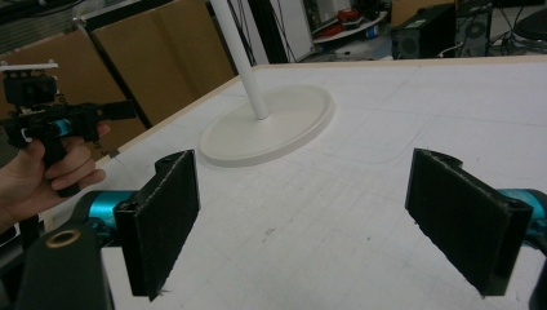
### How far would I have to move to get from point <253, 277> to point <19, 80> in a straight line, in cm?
34.5

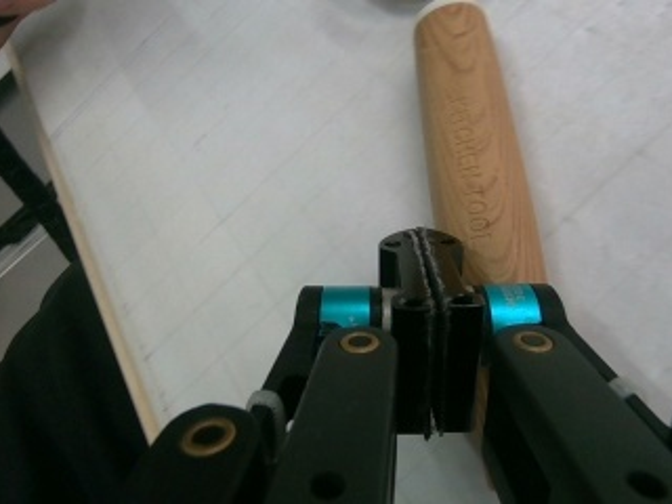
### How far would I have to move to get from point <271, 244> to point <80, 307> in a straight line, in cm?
17.5

